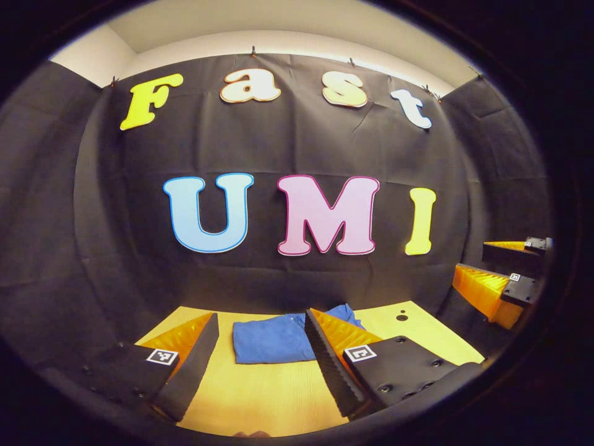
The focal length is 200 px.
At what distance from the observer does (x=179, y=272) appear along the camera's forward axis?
2.204 ft

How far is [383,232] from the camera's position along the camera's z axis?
28.10 inches

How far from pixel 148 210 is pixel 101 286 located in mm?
455

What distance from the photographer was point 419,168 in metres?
0.693

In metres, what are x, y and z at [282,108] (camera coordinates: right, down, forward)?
(-0.029, -0.481, 0.618)

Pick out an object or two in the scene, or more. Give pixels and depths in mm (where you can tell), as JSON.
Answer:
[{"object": "wooden table", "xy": [257, 396]}, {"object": "blue garment", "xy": [271, 339], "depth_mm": 541}]

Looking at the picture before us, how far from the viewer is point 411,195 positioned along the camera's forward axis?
0.704 m

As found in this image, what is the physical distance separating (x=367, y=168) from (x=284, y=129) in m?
0.337

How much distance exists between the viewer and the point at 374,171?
0.676 meters

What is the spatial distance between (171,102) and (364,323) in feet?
4.272

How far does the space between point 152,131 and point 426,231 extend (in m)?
1.248

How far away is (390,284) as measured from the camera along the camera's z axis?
29.89 inches

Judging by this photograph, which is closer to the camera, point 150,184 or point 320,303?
point 150,184

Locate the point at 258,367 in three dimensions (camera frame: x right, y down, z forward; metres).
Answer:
(-0.082, 0.463, 0.413)

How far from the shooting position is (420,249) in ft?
2.443

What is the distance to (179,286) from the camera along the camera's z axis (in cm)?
68.1
